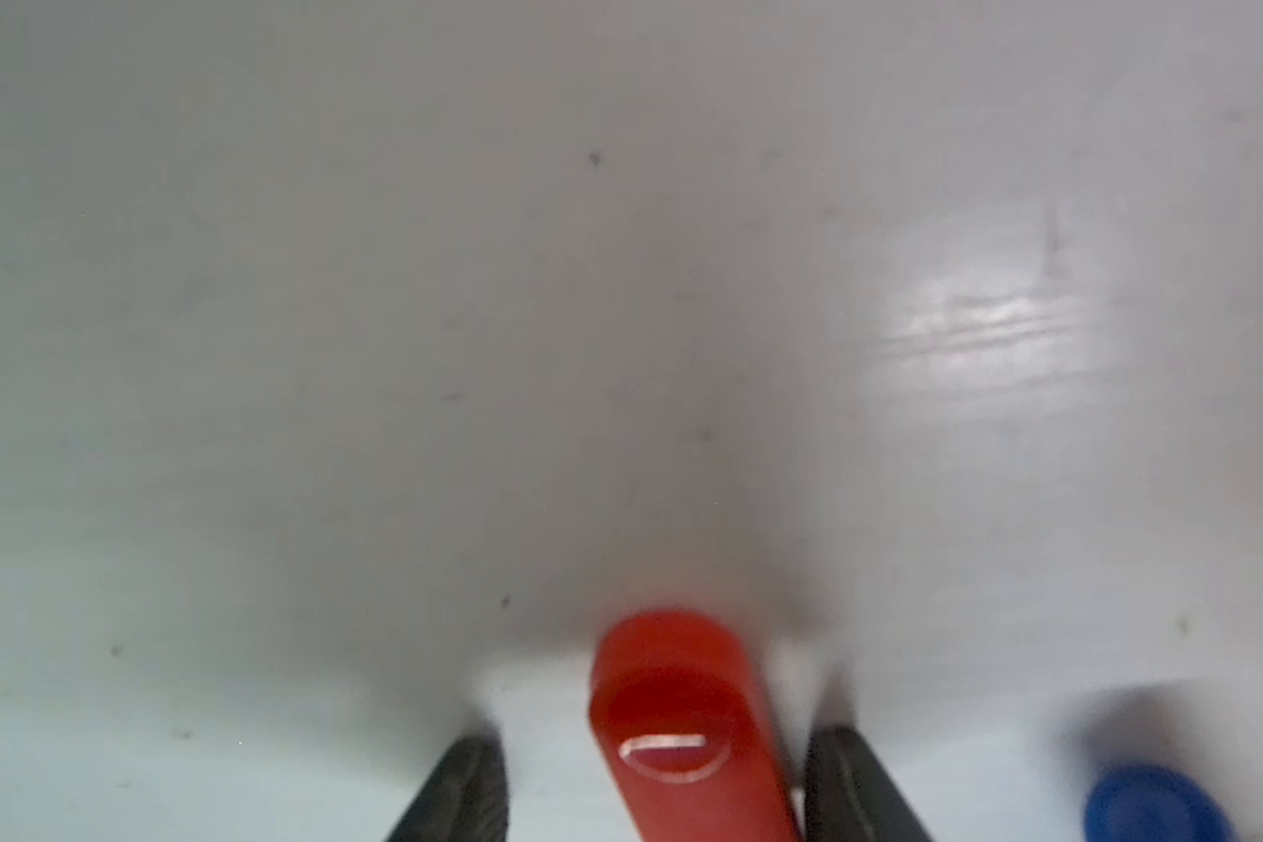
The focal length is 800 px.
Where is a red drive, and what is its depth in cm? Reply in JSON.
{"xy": [677, 710], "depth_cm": 7.8}
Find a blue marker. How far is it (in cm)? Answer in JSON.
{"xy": [1160, 840], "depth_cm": 8.6}
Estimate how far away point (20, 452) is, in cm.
7.4
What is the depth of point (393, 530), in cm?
7.9
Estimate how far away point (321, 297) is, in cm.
6.6
